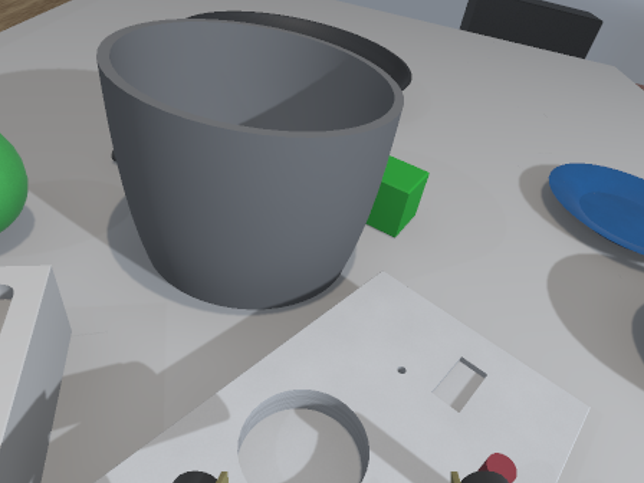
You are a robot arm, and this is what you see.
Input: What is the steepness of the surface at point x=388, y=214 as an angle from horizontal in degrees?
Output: 90
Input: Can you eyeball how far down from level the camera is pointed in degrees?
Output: 37
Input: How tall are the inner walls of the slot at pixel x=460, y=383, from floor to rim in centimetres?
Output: 0.3
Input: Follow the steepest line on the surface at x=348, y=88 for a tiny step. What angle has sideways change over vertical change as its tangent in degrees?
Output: 1
